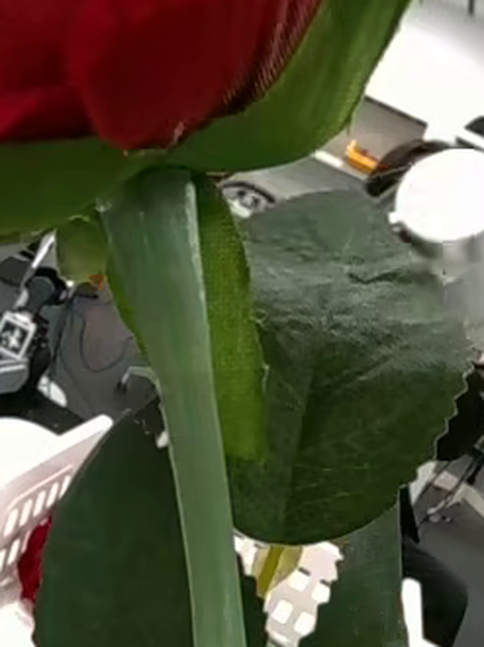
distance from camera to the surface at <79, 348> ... 294.7 centimetres
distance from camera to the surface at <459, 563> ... 327.4 centimetres
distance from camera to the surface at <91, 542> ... 9.6 centimetres
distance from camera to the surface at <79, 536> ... 9.7 centimetres
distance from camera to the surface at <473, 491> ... 398.0 centimetres
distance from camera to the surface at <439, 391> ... 9.7 centimetres
